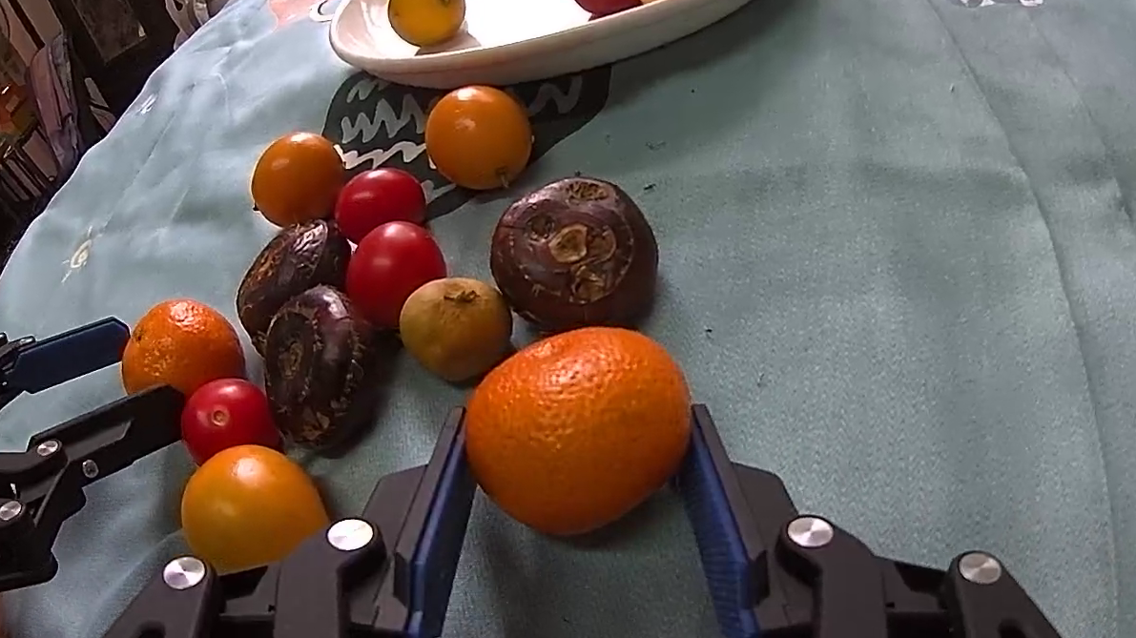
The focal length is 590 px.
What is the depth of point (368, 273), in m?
0.158
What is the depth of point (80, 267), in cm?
27.6
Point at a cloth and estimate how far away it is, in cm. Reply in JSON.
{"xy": [1001, 209], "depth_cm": 13.0}
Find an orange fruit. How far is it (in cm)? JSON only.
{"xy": [577, 428], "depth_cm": 9.5}
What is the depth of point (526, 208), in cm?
15.2
